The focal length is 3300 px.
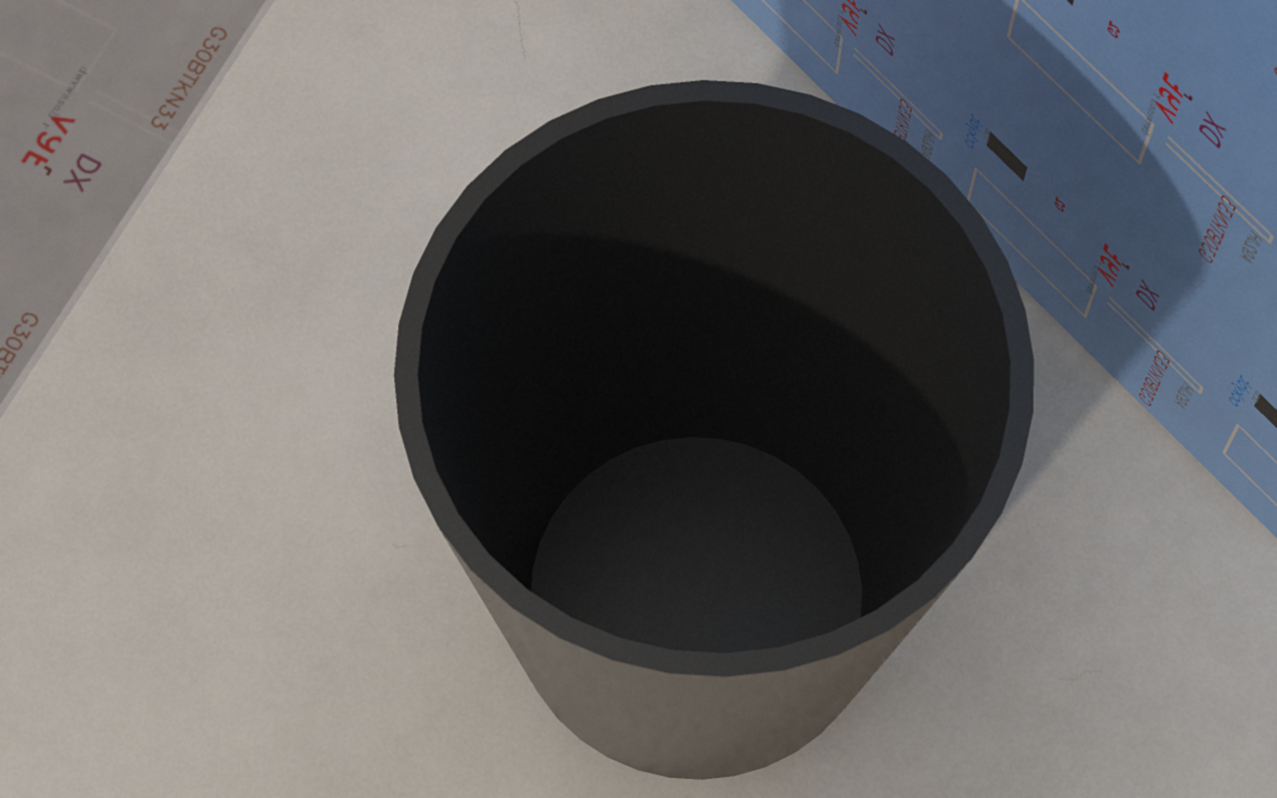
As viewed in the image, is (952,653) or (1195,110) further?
(952,653)

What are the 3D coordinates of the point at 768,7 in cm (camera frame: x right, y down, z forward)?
(2.1, -6.3, 53.0)

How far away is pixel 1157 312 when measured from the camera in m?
0.487

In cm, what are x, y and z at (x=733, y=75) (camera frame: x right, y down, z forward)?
(1.5, -5.3, 53.7)

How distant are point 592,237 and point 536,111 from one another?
88 millimetres

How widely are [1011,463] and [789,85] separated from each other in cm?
14.1

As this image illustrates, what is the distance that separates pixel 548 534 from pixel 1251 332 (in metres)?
0.112

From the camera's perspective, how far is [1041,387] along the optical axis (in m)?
0.518

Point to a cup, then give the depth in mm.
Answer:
(711, 410), 502 mm

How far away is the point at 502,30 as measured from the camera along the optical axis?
54.0 cm

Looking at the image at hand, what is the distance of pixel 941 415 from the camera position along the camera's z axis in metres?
0.449

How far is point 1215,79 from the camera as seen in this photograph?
42.3 centimetres

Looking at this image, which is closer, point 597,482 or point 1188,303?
point 1188,303

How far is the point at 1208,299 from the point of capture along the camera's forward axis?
0.470 meters

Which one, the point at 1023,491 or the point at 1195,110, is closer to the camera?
the point at 1195,110

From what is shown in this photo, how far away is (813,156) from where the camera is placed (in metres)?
0.434

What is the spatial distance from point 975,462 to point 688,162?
56 mm

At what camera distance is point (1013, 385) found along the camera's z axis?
0.414 m
